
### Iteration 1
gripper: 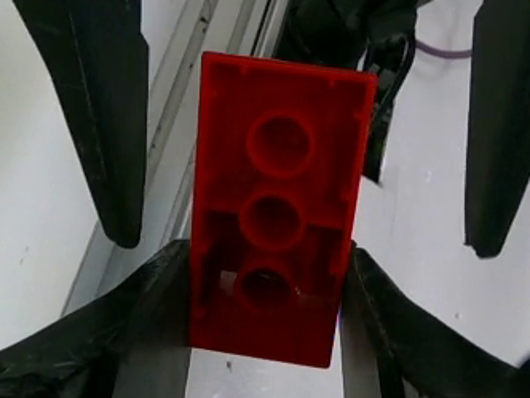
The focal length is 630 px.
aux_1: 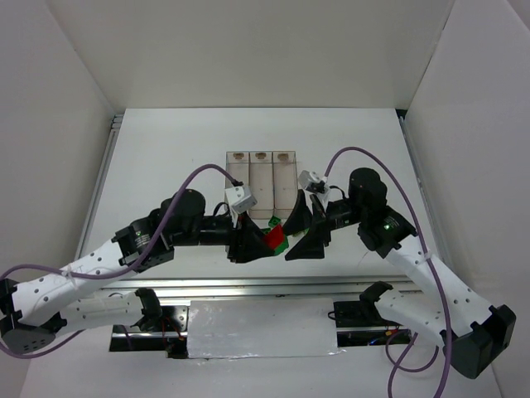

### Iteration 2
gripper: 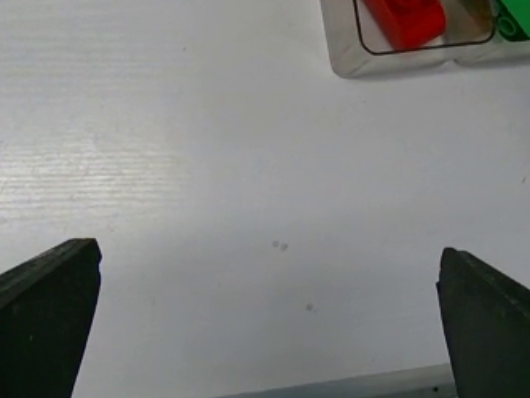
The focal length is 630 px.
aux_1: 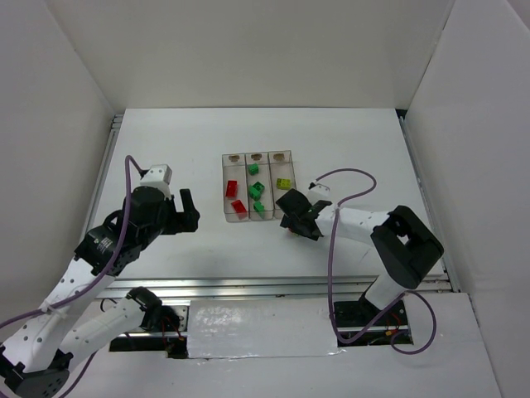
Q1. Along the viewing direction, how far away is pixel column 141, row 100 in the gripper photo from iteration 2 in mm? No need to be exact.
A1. About 358 millimetres.

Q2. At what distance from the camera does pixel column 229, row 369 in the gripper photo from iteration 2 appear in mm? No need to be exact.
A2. About 363 millimetres.

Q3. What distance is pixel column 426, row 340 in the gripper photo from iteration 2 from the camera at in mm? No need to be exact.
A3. About 384 millimetres.

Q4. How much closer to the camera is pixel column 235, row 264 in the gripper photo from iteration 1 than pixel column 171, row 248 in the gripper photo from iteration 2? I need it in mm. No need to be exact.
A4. 223 millimetres.

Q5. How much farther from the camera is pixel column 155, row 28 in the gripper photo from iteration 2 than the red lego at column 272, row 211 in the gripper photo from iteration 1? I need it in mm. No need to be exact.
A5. 231 millimetres.

